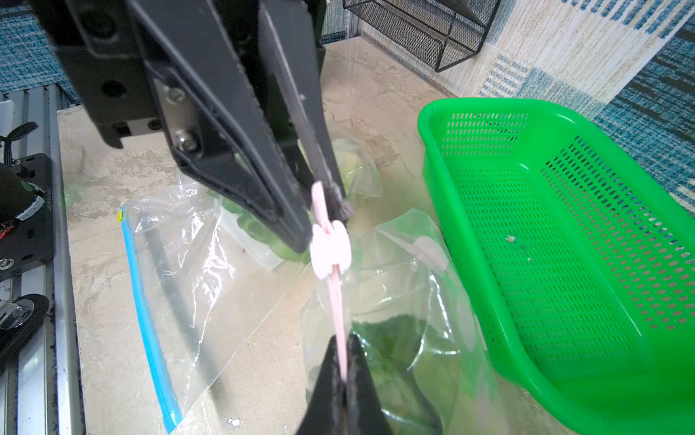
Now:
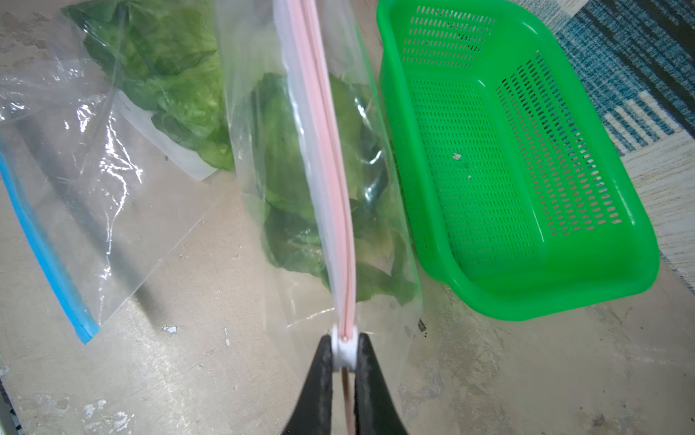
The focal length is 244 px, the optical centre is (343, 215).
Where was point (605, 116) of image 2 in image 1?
[678, 189]
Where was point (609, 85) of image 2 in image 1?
[672, 159]
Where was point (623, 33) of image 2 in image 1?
[671, 113]
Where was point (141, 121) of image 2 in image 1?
[229, 223]
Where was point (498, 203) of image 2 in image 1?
[569, 288]
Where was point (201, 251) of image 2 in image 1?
[266, 338]
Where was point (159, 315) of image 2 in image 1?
[226, 405]
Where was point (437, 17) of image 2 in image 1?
[471, 119]
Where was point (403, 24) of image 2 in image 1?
[441, 128]
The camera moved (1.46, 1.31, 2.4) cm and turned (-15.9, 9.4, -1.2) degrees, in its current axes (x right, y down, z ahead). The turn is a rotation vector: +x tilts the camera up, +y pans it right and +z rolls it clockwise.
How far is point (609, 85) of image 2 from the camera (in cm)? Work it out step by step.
Match in image 1: (672, 159)
Lens distortion: small, but non-square pixels can throw off triangulation
Estimated depth: about 37.3 cm
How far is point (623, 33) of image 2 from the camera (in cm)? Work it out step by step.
Match in image 1: (671, 113)
Lens distortion: small, but non-square pixels can throw off triangulation
Estimated depth: about 34.0 cm
